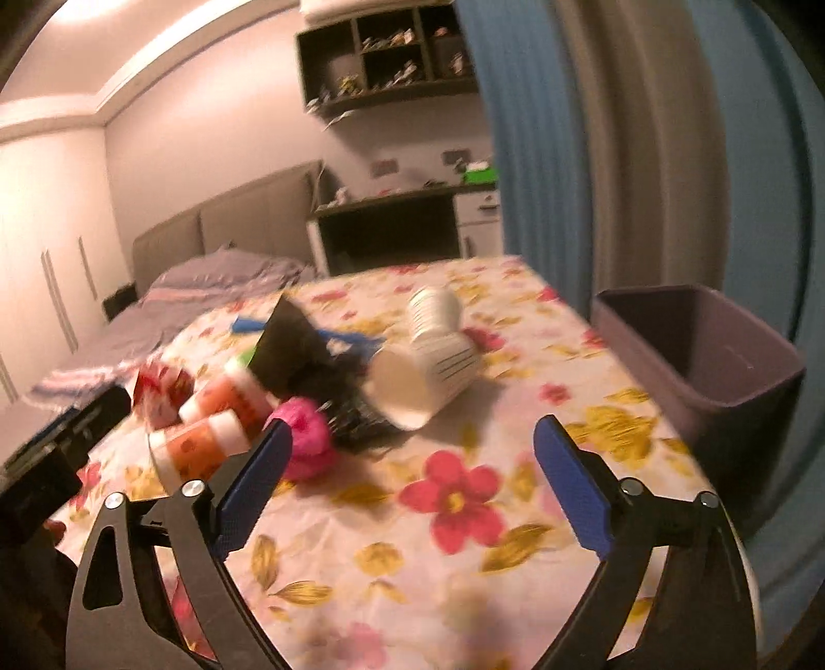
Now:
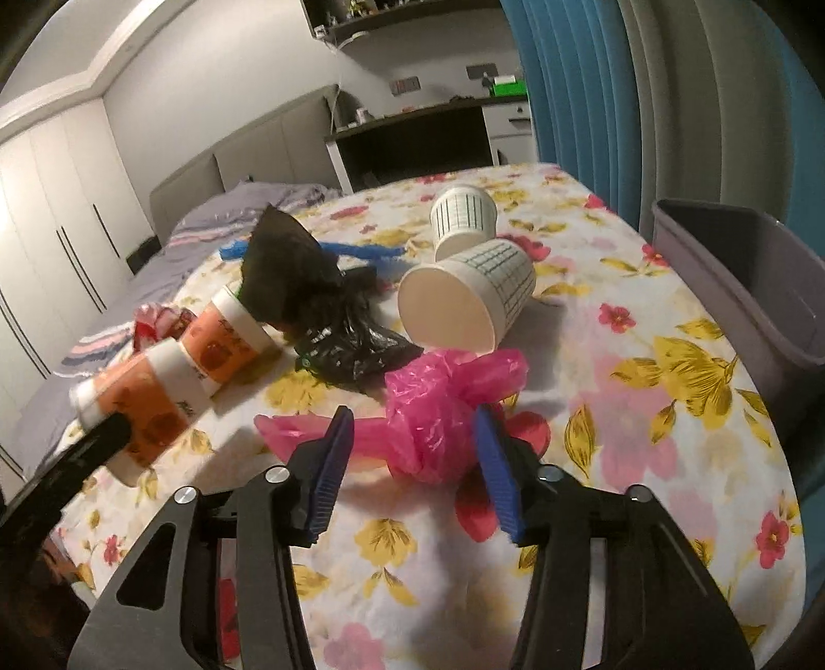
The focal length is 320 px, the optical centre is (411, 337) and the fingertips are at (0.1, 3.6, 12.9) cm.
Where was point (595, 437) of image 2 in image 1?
[536, 480]
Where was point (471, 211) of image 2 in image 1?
[442, 310]
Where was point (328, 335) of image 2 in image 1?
[327, 407]
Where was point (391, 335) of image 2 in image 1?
[377, 410]
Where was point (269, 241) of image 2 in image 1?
[282, 327]
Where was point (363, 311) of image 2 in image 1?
[354, 390]
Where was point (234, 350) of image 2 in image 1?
[243, 413]
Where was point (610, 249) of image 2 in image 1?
[556, 337]
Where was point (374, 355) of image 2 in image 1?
[362, 425]
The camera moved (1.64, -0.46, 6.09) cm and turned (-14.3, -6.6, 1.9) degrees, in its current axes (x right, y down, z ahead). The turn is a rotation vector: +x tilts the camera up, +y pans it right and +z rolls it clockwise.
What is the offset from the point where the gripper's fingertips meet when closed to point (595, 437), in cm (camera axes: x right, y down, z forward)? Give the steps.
Same point in image 1: (536, 480)
Lens distortion: too large to triangulate
Depth by eye ≈ 13.8 cm
Right of the camera ≈ 9.4 cm
Down from the camera ≈ 5.1 cm
From the fingertips = (right, down, depth) - fingertips = (9.4, 5.1, 13.8) - (0.1, 3.6, 12.9) = (9.3, 1.5, 0.9) cm
Would closing now pinch that exact spot? no
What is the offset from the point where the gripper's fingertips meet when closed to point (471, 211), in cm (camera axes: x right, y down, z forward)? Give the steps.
Same point in image 1: (442, 310)
Lens distortion: too large to triangulate
Depth by eye ≈ 25.3 cm
Right of the camera ≈ 5.1 cm
Down from the camera ≈ -10.7 cm
From the fingertips = (right, down, depth) - fingertips = (5.1, -10.7, 25.3) - (0.1, 3.6, 12.9) = (5.0, -14.3, 12.4) cm
Would closing now pinch that exact spot? no
